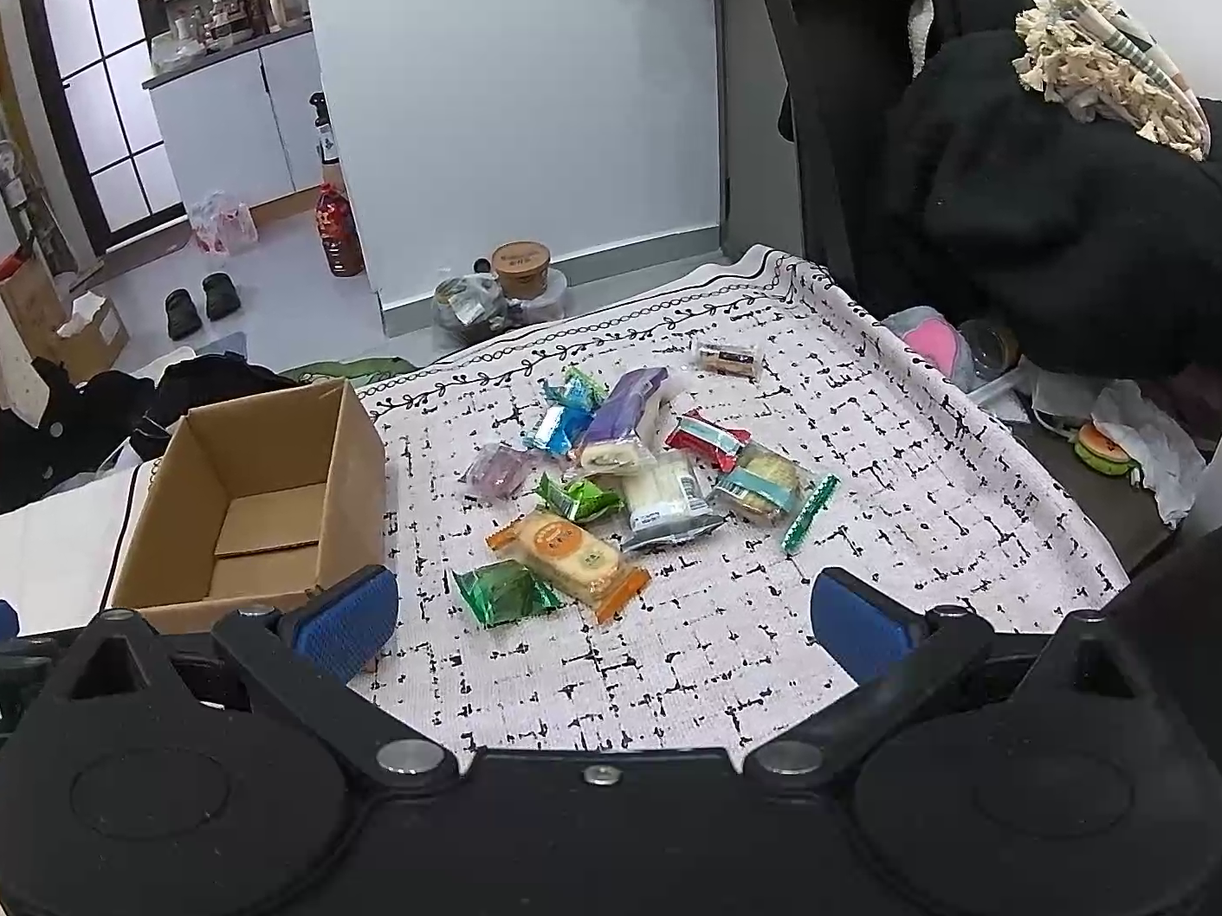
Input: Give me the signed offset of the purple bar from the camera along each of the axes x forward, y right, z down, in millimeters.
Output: (443, 15, 1)
